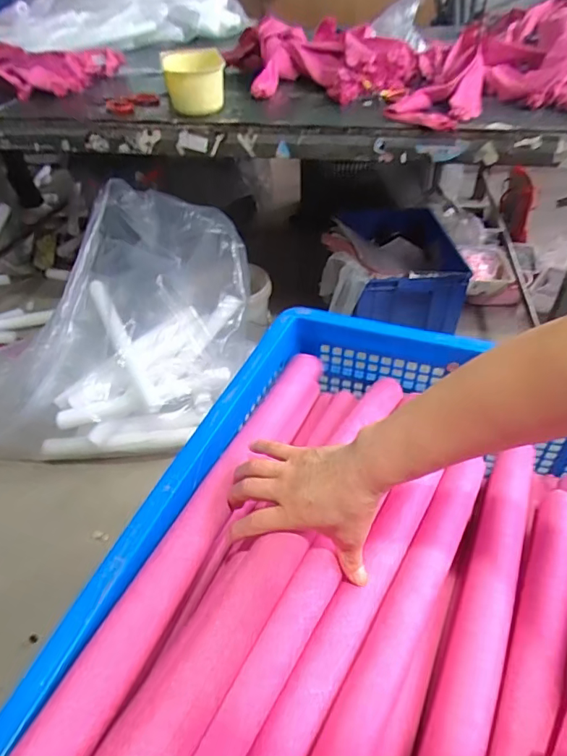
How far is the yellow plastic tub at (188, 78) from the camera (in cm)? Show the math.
Edges: (193, 48), (193, 117)
Actual size: about 15.8 cm
Size in pixels = 117 - 48 = 69 px
Focal length: about 490 px
Depth = focal length * actual size / size in pixels = 490 * 15.8 / 69 = 112.2 cm
